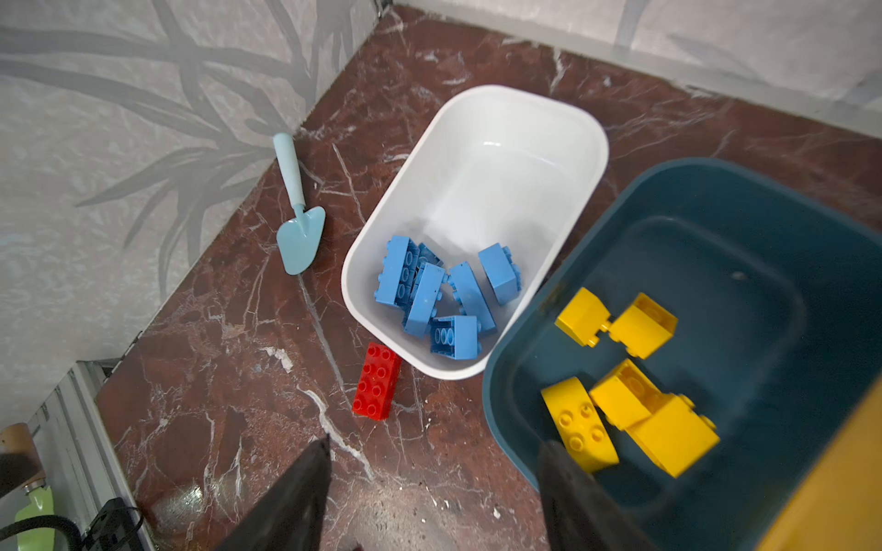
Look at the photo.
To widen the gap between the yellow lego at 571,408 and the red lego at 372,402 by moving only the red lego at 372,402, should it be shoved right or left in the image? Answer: left
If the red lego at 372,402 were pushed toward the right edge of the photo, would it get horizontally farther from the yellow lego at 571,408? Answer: no
